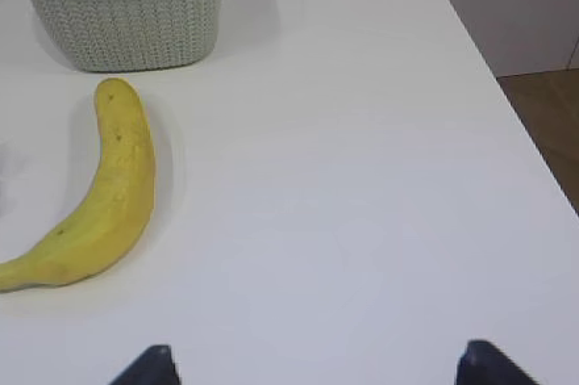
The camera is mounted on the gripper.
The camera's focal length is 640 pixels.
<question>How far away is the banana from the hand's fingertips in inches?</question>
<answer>11.6 inches.</answer>
